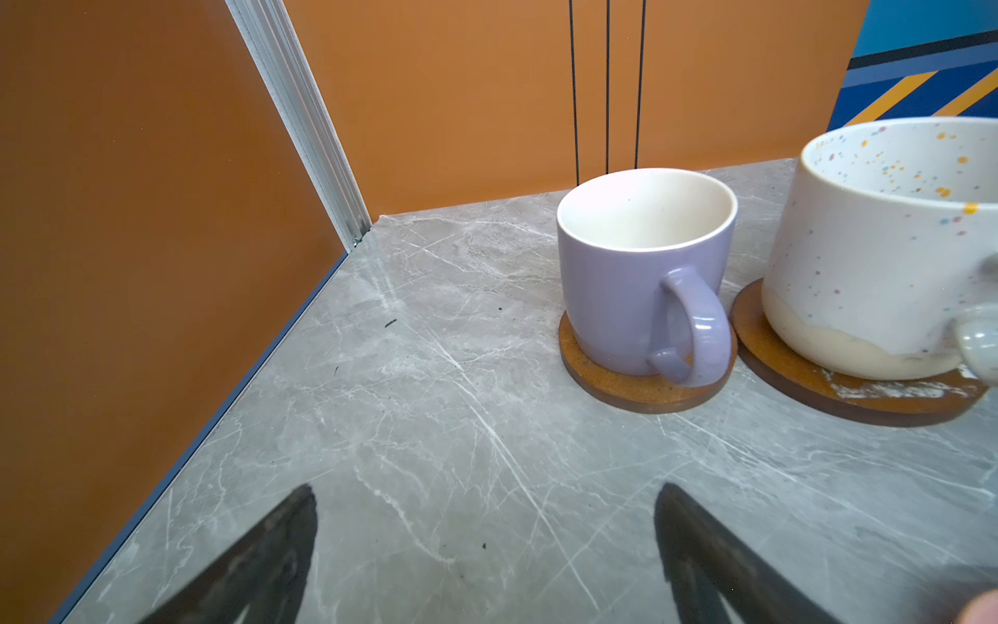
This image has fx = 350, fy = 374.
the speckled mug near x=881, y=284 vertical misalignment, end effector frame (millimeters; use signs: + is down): -30
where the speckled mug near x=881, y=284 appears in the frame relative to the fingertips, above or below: above
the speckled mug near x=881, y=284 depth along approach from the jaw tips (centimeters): 7
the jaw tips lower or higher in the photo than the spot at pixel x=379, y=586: higher
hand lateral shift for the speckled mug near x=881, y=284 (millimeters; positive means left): -165
